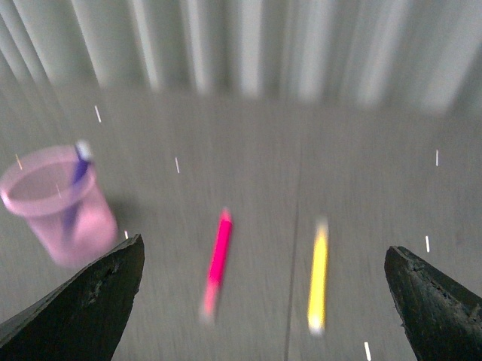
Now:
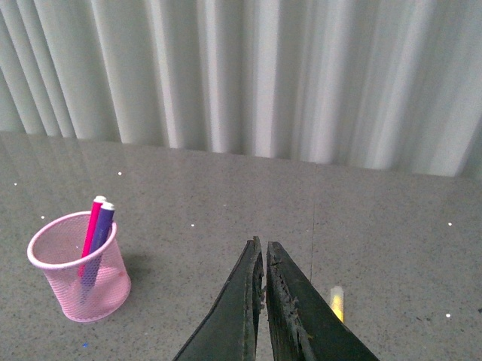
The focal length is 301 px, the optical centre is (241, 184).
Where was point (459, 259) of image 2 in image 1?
[443, 193]
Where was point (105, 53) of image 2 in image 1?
out of view
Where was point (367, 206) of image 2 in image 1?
[357, 143]
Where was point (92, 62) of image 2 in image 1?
out of view
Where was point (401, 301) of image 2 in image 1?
[384, 235]
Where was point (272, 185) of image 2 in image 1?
[259, 123]
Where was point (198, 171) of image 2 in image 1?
[181, 109]
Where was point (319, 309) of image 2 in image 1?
on the gripper
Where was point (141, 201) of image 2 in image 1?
[122, 143]
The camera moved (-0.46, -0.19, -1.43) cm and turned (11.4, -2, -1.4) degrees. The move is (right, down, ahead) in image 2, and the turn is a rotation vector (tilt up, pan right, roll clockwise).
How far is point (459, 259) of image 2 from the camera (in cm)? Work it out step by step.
Match in image 1: (443, 193)
Lens distortion: small
Corrected for the turn = (443, 193) rotated by (-11.4, 2, 1.4) degrees = (464, 261)
Parallax in x = 464 - 459 = 5 px, too small to triangulate
Estimated depth ~ 41.0 cm
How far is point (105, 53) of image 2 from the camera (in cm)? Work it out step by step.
Match in image 1: out of view, so can't triangulate
Estimated depth ~ 64.0 cm
